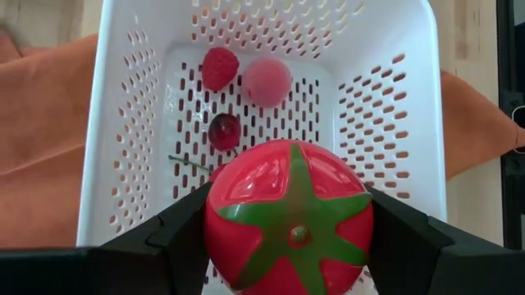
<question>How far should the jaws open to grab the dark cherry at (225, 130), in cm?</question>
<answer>2.0 cm</answer>
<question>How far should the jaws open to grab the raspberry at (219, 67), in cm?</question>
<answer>2.2 cm</answer>
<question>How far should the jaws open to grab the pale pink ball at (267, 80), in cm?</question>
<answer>3.2 cm</answer>
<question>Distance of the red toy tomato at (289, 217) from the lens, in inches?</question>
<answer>2.9 in</answer>
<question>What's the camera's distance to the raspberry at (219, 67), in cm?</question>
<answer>17.3 cm</answer>
